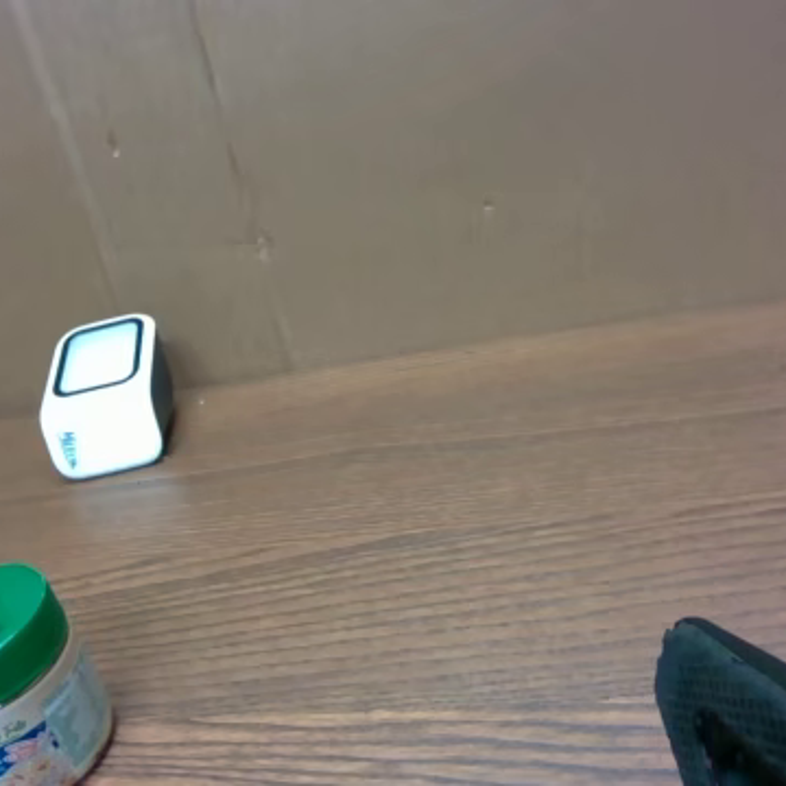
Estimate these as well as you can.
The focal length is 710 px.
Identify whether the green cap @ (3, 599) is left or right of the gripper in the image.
It's left for the green cap @ (3, 599).
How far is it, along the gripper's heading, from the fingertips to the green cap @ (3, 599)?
Looks like 158 millimetres.
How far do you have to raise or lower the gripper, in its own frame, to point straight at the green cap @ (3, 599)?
It's 130 millimetres down.
